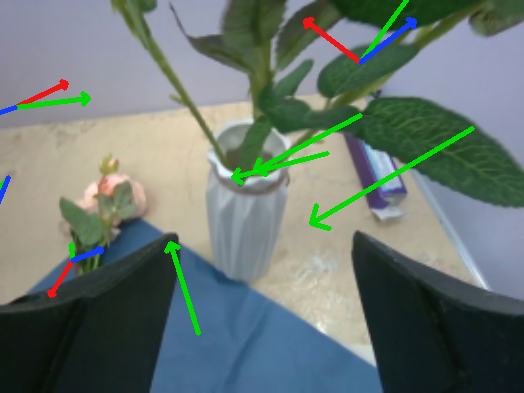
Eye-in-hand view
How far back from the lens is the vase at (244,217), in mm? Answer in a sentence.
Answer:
In camera coordinates, the vase at (244,217) has a depth of 291 millimetres.
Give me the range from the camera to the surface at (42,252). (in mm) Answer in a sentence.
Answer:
From the viewpoint of this photo, the surface at (42,252) is 442 millimetres away.
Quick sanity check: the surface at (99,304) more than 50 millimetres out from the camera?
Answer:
yes
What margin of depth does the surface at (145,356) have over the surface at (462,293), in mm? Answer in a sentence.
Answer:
The camera's distance to the surface at (145,356) is greater than its distance to the surface at (462,293) by 29 millimetres.
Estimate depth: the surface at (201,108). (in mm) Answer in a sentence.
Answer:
The surface at (201,108) lies at roughly 621 millimetres from the camera.
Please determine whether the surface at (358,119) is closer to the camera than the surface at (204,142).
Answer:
yes
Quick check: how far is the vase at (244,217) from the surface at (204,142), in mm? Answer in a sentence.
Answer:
Measured in 3D, the distance from the vase at (244,217) to the surface at (204,142) is 321 millimetres.
